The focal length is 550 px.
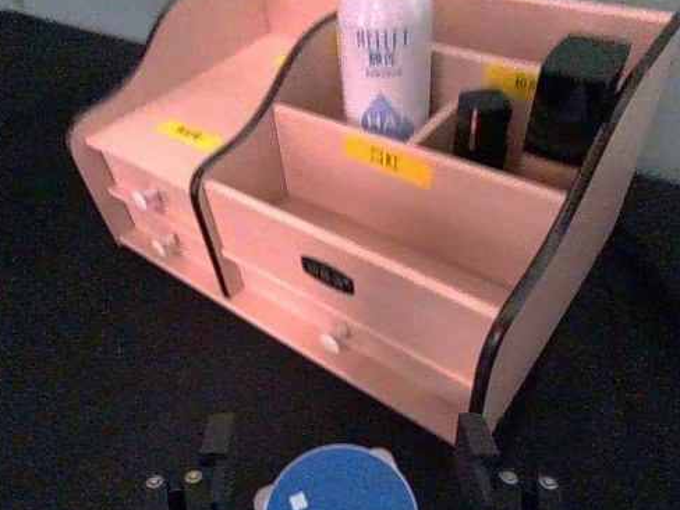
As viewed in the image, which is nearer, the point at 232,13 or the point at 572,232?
the point at 572,232

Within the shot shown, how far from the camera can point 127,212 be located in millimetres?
374

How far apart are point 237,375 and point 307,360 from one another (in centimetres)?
3.9

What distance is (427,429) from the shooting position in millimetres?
267

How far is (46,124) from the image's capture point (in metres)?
0.526

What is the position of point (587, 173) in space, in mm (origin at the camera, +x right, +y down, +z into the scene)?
(94, -31, 212)

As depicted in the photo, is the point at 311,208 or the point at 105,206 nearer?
the point at 311,208

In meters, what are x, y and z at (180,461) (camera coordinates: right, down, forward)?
(-0.078, 0.102, 0.265)

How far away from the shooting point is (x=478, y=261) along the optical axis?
0.886ft

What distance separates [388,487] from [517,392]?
11.1cm

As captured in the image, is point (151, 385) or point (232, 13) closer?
point (151, 385)

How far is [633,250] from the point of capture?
0.335 m

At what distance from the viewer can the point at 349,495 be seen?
19.1 centimetres

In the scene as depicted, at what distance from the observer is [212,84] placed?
369mm

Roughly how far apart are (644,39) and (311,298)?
0.205 metres

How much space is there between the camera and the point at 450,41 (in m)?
0.332

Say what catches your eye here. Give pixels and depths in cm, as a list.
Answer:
- watermelon frost (342,499): 19.0 cm

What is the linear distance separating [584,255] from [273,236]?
0.159 metres
